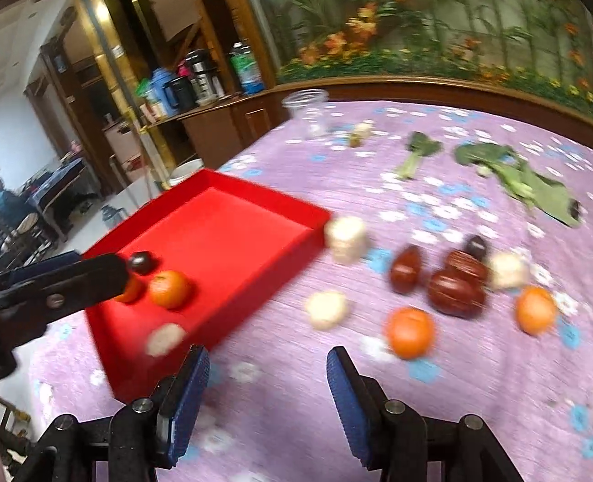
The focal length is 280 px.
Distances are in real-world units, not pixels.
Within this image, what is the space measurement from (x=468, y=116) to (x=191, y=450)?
2.294ft

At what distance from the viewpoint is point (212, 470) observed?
0.124 metres

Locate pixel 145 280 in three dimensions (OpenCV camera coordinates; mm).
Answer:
(-165, 40, 274)

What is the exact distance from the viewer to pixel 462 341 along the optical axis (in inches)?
6.34

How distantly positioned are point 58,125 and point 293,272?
4.988 meters

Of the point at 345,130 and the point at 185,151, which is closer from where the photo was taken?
the point at 345,130

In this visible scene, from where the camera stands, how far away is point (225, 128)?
58.52 inches

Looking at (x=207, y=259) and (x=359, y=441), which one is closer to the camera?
(x=359, y=441)

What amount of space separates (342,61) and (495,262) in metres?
1.333

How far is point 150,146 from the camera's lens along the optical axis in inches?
74.96

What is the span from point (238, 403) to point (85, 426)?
0.411 feet

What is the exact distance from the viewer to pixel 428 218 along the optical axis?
26.4cm

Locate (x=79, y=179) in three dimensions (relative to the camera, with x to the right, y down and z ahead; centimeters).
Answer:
(-299.2, -100.1, 301.2)

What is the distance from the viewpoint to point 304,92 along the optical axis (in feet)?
1.611

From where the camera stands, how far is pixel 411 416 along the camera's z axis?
0.066 metres

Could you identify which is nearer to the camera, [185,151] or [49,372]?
[49,372]

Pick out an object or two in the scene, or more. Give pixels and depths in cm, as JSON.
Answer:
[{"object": "red tray", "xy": [225, 224], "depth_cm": 32.2}]

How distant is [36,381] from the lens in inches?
7.26
